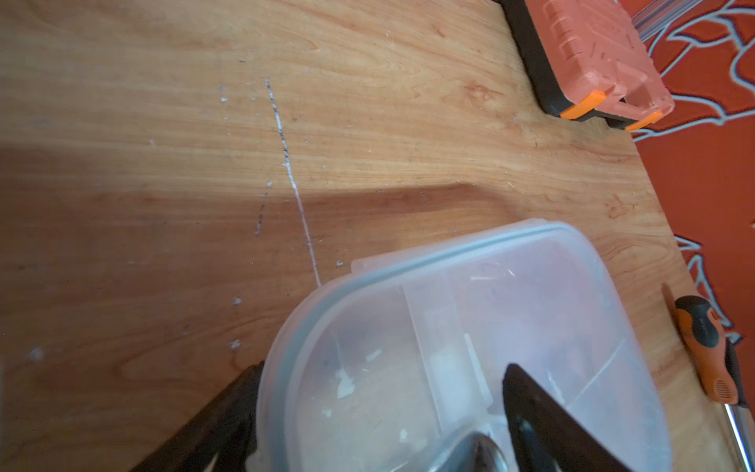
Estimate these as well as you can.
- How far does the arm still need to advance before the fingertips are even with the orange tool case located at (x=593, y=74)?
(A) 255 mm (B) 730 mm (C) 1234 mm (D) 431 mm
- A
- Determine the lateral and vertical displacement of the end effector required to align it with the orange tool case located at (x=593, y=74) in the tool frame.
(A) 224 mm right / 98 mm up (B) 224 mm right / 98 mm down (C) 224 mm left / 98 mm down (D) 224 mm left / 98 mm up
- A
